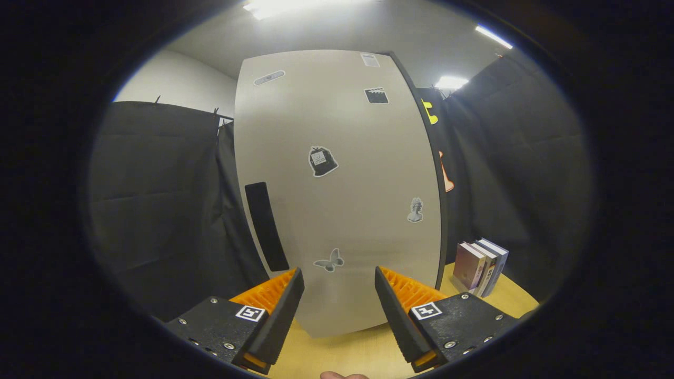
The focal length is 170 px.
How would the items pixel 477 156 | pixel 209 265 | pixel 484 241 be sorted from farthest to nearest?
1. pixel 477 156
2. pixel 209 265
3. pixel 484 241

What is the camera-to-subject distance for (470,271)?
40.3 cm

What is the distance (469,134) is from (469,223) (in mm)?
702

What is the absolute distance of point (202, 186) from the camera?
784mm

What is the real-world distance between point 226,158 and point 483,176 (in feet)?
5.494

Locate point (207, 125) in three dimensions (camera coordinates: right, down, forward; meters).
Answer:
(-0.969, -0.590, 0.851)

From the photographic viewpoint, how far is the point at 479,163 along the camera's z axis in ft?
2.755

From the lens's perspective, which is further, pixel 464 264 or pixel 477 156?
pixel 477 156

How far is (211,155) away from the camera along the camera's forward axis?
877mm

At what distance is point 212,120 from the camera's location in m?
0.900

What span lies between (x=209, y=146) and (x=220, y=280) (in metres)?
0.983

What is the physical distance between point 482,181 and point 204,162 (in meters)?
1.772

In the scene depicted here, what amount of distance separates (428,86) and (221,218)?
1.954 meters

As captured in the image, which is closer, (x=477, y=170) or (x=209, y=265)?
(x=209, y=265)

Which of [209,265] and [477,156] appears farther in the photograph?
[477,156]

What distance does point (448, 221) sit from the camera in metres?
0.943

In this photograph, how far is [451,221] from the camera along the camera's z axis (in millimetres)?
941

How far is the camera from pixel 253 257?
0.857 meters

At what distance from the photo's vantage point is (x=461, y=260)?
0.480 metres

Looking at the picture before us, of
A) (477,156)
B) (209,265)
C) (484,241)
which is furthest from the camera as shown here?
(477,156)

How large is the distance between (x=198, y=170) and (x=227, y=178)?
21.3cm

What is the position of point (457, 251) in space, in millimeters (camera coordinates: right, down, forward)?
(436, 240, 514)

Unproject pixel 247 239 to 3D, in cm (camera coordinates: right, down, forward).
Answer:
(-54.9, 28.5, 86.9)
